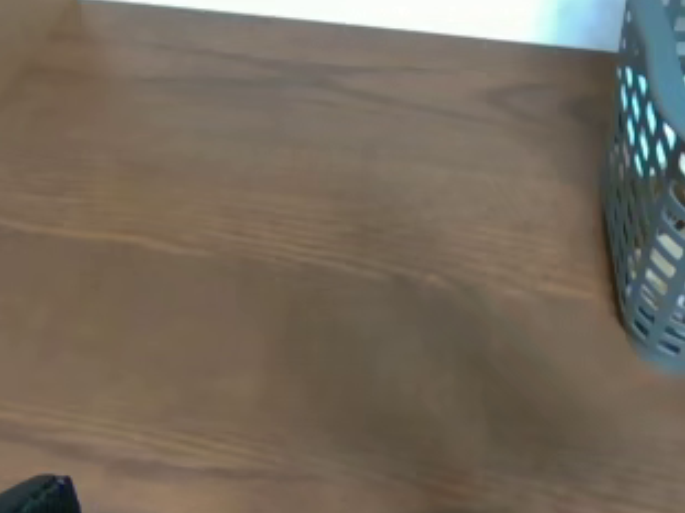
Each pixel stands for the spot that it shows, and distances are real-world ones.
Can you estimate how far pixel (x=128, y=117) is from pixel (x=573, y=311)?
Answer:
49.4 centimetres
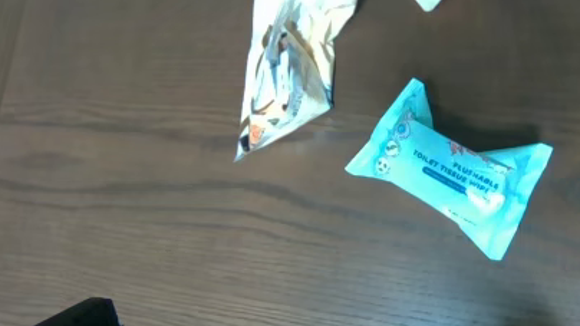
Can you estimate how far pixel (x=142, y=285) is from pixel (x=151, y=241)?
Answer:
3.9 centimetres
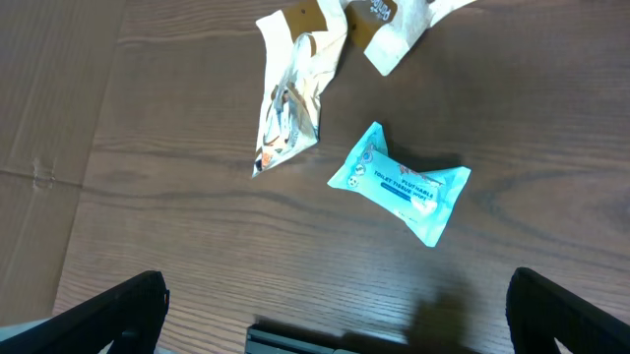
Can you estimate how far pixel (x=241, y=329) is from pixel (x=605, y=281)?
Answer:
37.6 centimetres
